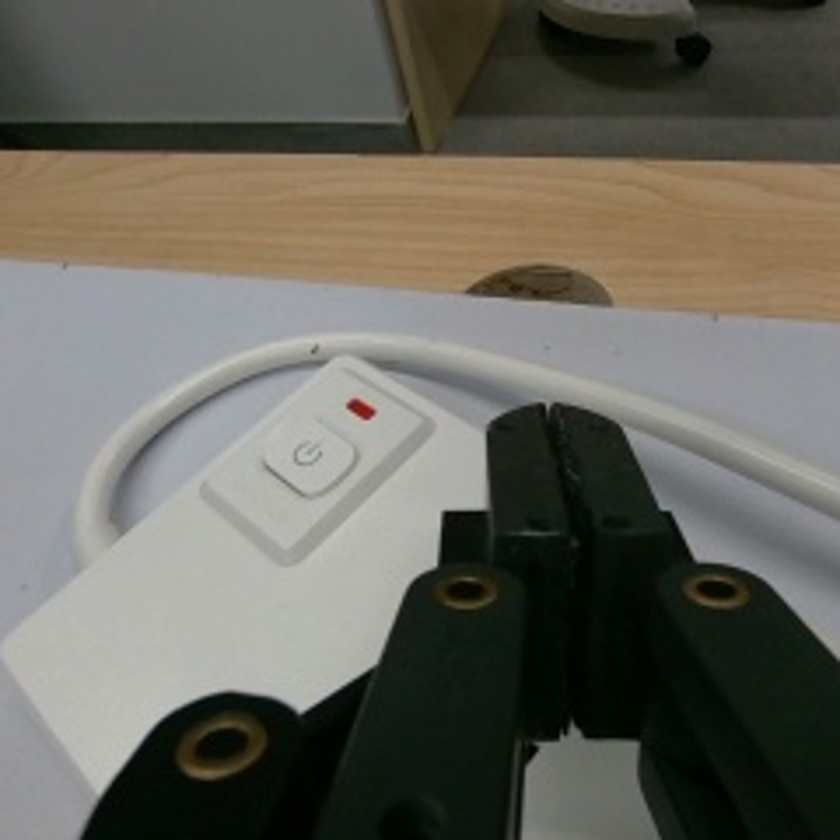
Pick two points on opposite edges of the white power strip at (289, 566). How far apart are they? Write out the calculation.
Actual size: about 8.2 cm
Edges: (71, 751), (461, 421)
Size in pixels = sqrt((461 - 71)^2 + (751 - 421)^2) = 511 px
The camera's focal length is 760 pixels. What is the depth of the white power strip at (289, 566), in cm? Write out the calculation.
Depth = focal length * actual size / size in pixels = 760 * 8.2 / 511 = 12.2 cm
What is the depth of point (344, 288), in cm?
21.5
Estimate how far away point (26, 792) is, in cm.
13.6
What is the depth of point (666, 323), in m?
0.188
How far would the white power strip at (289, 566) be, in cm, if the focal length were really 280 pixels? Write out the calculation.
Depth = focal length * actual size / size in pixels = 280 * 8.2 / 511 = 4.5 cm
